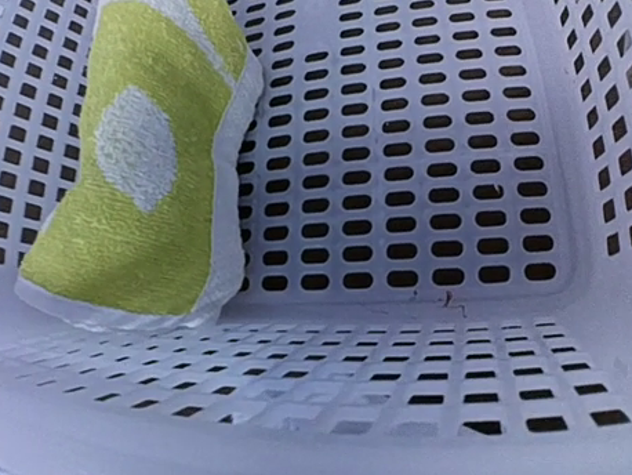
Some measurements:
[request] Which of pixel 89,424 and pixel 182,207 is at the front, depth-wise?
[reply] pixel 89,424
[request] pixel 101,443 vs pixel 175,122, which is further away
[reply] pixel 175,122
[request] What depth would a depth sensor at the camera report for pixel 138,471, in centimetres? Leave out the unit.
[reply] 6
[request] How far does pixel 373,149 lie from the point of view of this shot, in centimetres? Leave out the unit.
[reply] 17
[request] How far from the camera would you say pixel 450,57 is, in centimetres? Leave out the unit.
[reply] 17
